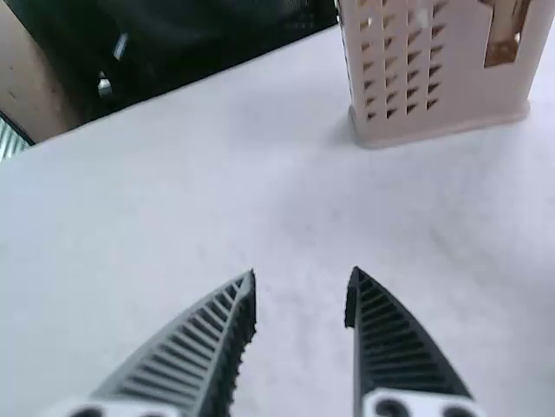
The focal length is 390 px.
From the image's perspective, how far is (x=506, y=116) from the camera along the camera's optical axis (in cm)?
31.7

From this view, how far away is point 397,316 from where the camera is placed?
0.10 meters

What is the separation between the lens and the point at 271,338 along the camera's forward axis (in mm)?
254

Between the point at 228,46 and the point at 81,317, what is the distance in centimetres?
58.5

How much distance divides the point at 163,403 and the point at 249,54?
75.2 centimetres

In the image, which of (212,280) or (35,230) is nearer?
(212,280)

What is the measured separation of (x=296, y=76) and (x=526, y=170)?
248 millimetres

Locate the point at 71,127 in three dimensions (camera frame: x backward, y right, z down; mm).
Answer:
(-1247, -654, -259)

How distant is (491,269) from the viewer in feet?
0.81

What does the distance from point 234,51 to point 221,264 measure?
56.2 centimetres

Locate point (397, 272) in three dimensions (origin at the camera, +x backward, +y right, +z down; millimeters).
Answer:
(-260, 79, 42)

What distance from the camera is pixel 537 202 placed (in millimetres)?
266

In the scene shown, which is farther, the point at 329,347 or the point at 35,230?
the point at 35,230

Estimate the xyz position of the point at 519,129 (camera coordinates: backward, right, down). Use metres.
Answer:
(-0.309, 0.190, -0.063)

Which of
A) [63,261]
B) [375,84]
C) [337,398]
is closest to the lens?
[337,398]

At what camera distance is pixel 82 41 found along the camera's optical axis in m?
0.69

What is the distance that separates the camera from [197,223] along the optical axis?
33.5 centimetres

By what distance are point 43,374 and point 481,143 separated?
37.1cm

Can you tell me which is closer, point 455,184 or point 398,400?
point 398,400

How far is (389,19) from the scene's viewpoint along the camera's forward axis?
25.0 cm

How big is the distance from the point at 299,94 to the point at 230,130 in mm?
83

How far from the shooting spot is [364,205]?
30.1 cm

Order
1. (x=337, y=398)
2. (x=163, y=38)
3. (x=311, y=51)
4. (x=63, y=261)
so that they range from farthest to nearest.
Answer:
(x=163, y=38) > (x=311, y=51) > (x=63, y=261) > (x=337, y=398)
